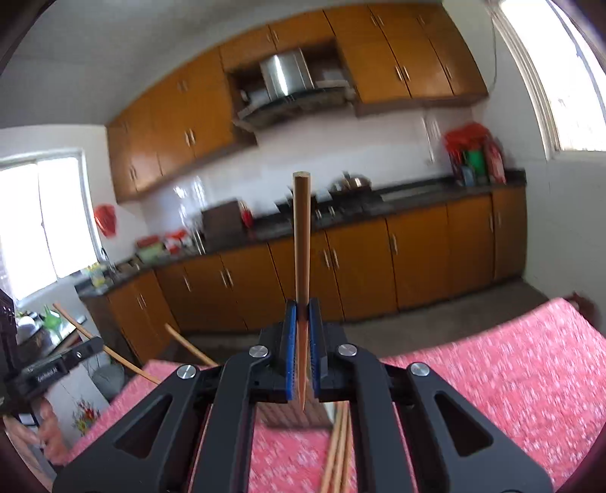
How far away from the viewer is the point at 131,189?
6.004 ft

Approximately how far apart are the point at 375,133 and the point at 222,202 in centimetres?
150.2

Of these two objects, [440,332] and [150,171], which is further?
[150,171]

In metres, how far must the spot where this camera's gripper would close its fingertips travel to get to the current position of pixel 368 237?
1.314

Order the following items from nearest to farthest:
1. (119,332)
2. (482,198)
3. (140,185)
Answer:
1. (482,198)
2. (119,332)
3. (140,185)

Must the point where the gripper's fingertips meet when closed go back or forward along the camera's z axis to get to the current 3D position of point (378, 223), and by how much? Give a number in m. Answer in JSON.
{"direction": "forward", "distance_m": 1.214}

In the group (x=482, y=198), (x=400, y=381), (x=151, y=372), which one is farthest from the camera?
(x=482, y=198)

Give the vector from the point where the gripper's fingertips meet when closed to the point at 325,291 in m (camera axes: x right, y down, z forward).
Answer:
(0.148, 0.258, 1.398)

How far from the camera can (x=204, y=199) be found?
2.115 meters

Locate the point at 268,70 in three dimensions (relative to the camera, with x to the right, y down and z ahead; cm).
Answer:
(-26.1, -133.5, 140.1)

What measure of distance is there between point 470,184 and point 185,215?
2.614m

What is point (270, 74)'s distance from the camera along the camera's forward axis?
1.409 meters

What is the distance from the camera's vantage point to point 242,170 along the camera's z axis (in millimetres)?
1969

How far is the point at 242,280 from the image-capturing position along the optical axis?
5.264ft

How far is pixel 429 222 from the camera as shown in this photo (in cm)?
128.2

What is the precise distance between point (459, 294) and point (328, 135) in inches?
62.91

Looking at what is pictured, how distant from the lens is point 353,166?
1.799m

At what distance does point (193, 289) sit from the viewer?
171.5cm

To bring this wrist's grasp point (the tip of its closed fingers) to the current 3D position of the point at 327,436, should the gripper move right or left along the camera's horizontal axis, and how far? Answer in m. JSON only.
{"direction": "right", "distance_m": 0.039}

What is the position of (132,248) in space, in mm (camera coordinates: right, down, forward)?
(-1877, 28, 2084)

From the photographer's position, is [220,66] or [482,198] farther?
[220,66]

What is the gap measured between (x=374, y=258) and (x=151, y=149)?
2068mm

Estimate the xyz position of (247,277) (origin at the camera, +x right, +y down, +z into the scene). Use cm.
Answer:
(-38.0, 21.5, 158.9)

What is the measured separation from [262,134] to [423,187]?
1445mm

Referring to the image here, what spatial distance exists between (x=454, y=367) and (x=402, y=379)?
42.3 centimetres

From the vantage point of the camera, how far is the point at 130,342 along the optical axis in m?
1.330

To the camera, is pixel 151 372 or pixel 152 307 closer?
pixel 151 372
